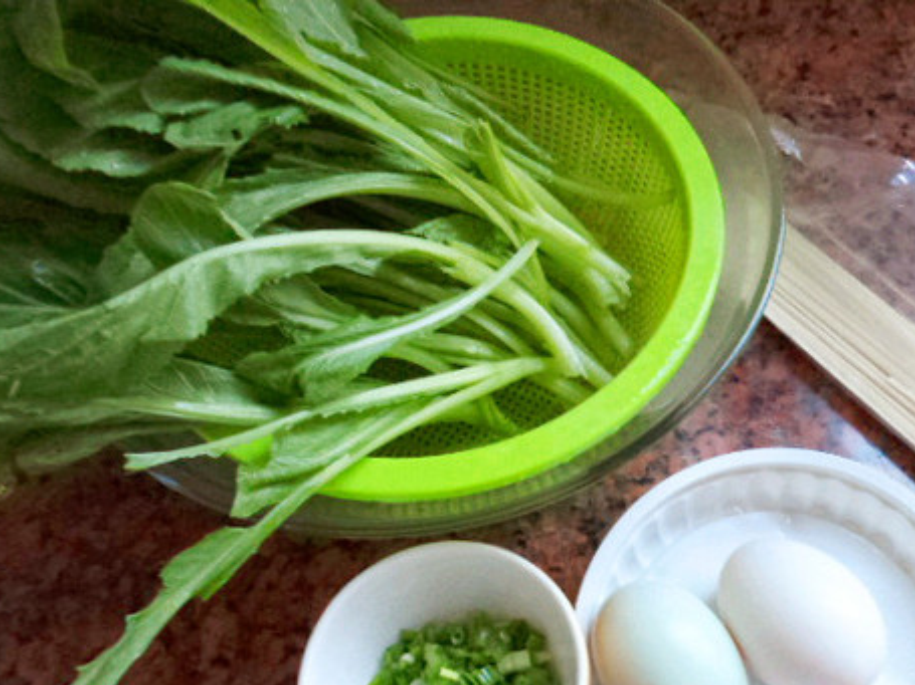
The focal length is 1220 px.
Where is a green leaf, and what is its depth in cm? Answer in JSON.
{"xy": [364, 342], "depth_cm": 37.9}
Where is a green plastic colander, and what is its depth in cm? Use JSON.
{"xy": [642, 238], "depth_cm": 47.1}
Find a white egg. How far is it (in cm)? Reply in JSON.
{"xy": [672, 671], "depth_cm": 38.2}
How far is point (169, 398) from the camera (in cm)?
36.7
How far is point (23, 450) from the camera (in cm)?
37.4
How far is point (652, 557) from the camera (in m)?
0.446
